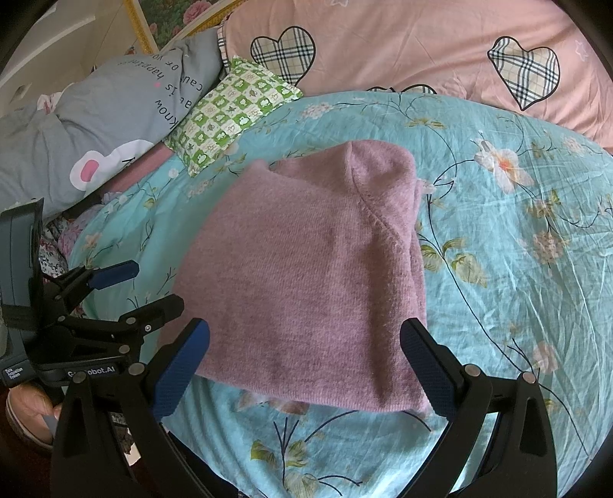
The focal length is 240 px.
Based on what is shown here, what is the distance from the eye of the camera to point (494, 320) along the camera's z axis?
0.162 m

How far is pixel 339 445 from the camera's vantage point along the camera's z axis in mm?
134

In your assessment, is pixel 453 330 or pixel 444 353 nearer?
pixel 444 353

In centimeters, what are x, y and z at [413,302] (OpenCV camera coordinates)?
(7.2, 3.1, 14.4)

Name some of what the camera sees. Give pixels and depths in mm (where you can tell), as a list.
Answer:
- turquoise floral bedsheet (517, 268)
- mauve knitted garment (306, 276): 170 mm

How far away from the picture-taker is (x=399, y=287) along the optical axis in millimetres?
146

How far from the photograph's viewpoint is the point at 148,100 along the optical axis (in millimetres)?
405

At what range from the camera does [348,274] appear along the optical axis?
0.163 meters

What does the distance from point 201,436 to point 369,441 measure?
5.77 inches

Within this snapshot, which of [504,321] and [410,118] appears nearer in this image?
[504,321]

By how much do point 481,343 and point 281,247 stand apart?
194 mm

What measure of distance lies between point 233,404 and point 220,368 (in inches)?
1.80

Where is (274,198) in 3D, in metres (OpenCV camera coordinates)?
(-0.031, -0.059, 0.239)

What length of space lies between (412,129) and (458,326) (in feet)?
1.076

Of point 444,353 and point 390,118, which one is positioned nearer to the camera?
point 444,353

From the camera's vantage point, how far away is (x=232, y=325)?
0.168 meters

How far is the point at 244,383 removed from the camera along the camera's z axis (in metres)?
0.153

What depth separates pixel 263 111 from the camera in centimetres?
53.1
